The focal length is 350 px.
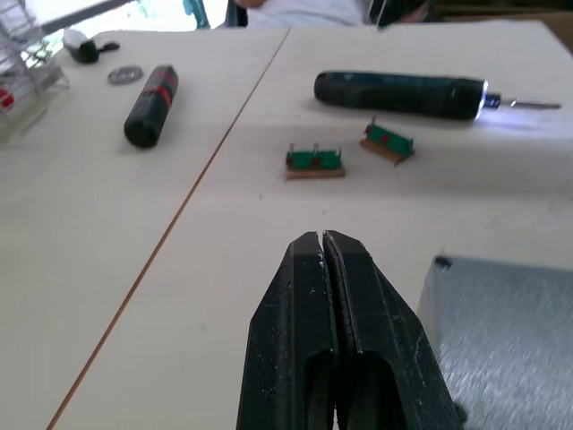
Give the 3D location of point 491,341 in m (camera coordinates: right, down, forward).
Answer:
(0.079, 0.050, 0.133)

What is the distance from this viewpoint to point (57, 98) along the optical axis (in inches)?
18.50

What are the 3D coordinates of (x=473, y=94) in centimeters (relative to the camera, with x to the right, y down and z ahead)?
(17.3, -11.0, 32.4)

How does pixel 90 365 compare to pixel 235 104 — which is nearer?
pixel 90 365

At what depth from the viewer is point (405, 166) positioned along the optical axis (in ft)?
0.973

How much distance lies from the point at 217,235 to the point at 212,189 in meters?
0.055

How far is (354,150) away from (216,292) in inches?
7.13

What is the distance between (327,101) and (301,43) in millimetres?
218

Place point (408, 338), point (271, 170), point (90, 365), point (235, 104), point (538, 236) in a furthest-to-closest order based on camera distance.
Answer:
point (235, 104)
point (271, 170)
point (538, 236)
point (90, 365)
point (408, 338)

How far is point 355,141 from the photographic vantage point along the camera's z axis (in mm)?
332

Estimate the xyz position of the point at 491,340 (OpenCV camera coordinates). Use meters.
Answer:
(0.079, 0.049, 0.134)

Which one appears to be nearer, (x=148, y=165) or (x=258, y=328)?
(x=258, y=328)

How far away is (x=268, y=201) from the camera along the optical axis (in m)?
0.280

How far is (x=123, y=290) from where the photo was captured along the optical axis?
0.228 metres

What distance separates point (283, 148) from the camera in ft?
1.094

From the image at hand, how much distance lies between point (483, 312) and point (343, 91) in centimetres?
28.4

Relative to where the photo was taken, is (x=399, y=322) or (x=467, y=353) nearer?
(x=399, y=322)

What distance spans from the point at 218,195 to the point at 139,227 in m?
0.066

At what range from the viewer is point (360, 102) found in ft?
1.208

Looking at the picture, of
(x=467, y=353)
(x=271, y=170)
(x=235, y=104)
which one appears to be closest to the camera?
(x=467, y=353)

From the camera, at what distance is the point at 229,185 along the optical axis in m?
0.297

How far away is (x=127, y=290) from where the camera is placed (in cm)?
22.8

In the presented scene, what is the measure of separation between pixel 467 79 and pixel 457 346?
0.285 meters
